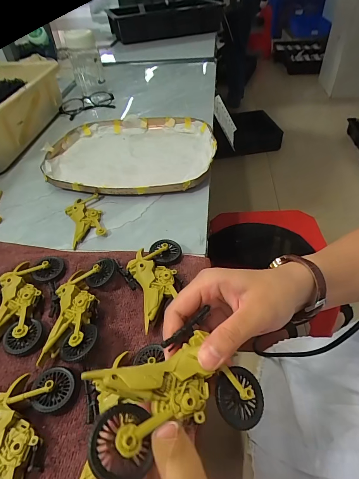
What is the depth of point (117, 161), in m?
0.526
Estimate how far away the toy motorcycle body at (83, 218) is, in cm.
42.4
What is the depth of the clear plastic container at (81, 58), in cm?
68.8
